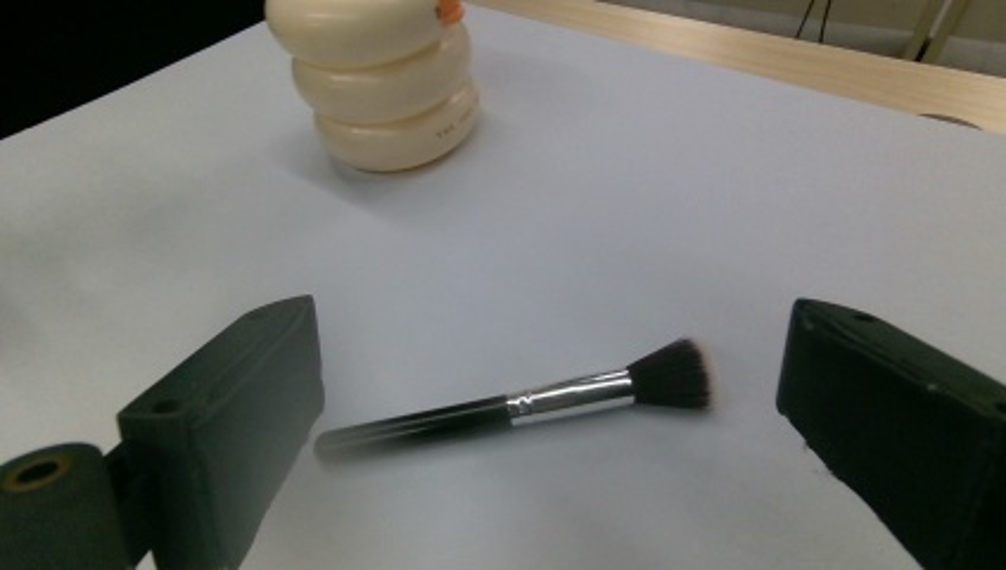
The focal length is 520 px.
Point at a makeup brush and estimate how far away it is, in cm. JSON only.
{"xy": [665, 381], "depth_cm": 18.5}
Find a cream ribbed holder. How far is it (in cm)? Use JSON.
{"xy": [383, 53], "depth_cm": 24.9}
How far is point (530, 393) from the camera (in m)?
0.190
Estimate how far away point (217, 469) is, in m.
0.063
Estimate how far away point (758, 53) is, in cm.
38.5
